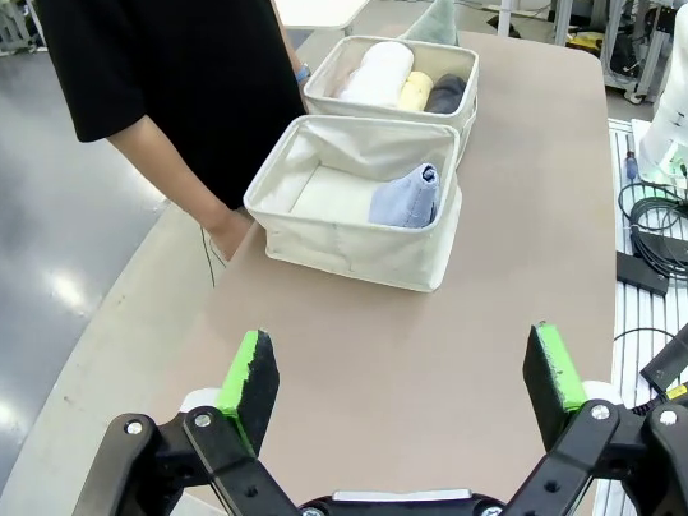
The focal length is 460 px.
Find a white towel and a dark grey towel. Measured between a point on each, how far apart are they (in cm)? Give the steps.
White towel: at (374, 84), depth ≈ 78.2 cm
Dark grey towel: at (448, 91), depth ≈ 85.5 cm
Offset in the image plane ≈ 13.9 cm
Depth offset = 85.5 - 78.2 = 7.3 cm
Total distance = √(offset in the image plane² + depth offset²) = √(13.9² + 7.3²) = 15.7 cm
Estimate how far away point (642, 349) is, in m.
0.724
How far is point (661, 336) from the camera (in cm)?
73.5
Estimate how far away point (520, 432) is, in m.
0.521
